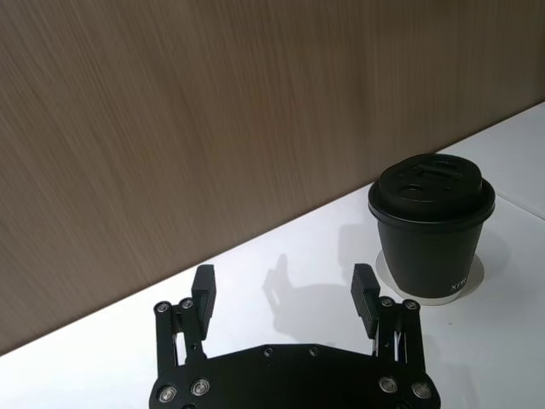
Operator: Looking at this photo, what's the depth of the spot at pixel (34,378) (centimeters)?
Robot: around 30.3 centimeters
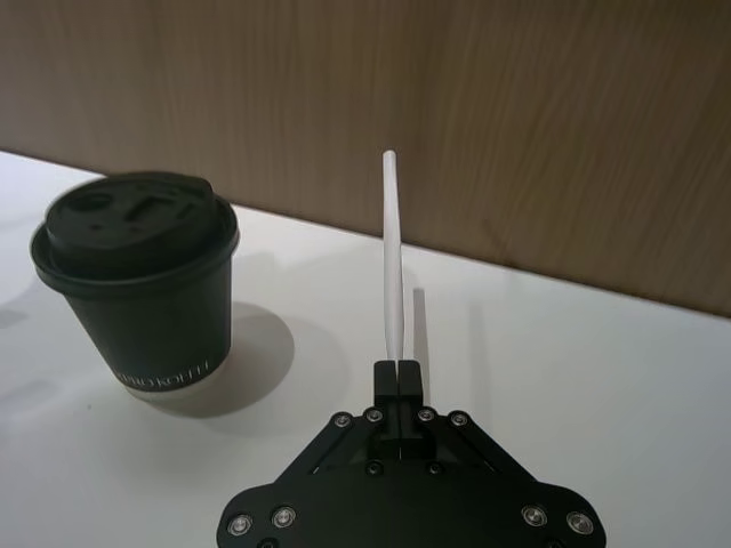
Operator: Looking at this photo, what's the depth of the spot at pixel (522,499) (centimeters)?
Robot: around 10.5 centimeters
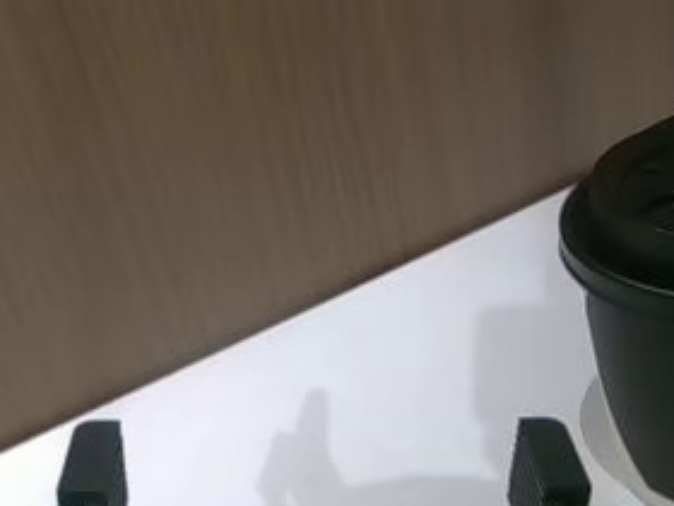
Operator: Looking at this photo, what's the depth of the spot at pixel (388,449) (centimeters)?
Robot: around 34.9 centimeters
